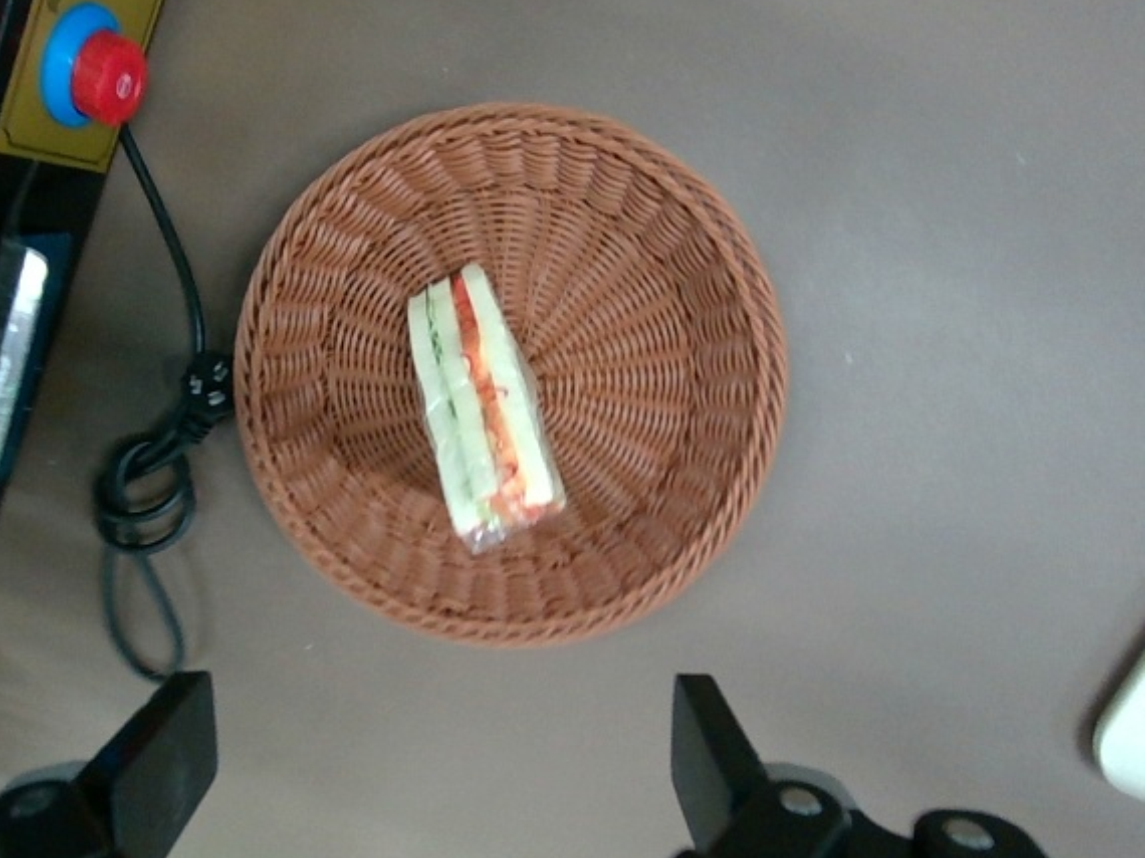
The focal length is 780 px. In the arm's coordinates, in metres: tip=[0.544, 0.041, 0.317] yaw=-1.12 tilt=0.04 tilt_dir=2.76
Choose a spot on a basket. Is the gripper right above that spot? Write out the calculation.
Basket: pixel (712, 274)
Spot straight below the gripper: (492, 463)
Offset right in the picture: about 0.114 m
Offset up in the picture: about 0.084 m
Picture right, in the arm's axes = (cos(yaw), sin(yaw)) = (cos(-1.12), sin(-1.12)) = (0.436, -0.900)
Picture up, in the arm's axes = (-sin(yaw), cos(yaw)) = (0.900, 0.436)
Move = offset right * picture right + offset up * picture up = 0.114 * (0.436, -0.900) + 0.084 * (0.900, 0.436) = (0.125, -0.066) m
Goal = tip + move = (0.544, 0.041) + (0.125, -0.066) = (0.669, -0.025) m
Length of the move = sqrt(0.125^2 + (-0.066)^2) = 0.141 m
Lined up (within 0.02 m)? 0.141 >= 0.02, so no
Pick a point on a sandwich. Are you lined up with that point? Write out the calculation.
Sandwich: pixel (485, 410)
Spot straight below the gripper: (492, 463)
Offset right in the picture: about -0.004 m
Offset up in the picture: about 0.021 m
Picture right, in the arm's axes = (cos(yaw), sin(yaw)) = (cos(-1.12), sin(-1.12)) = (0.436, -0.900)
Picture up, in the arm's axes = (-sin(yaw), cos(yaw)) = (0.900, 0.436)
Move = offset right * picture right + offset up * picture up = -0.004 * (0.436, -0.900) + 0.021 * (0.900, 0.436) = (0.017, 0.013) m
Goal = tip + move = (0.544, 0.041) + (0.017, 0.013) = (0.561, 0.054) m
Length of the move = sqrt(0.017^2 + 0.013^2) = 0.021 m
Lined up (within 0.02 m)? 0.021 >= 0.02, so no
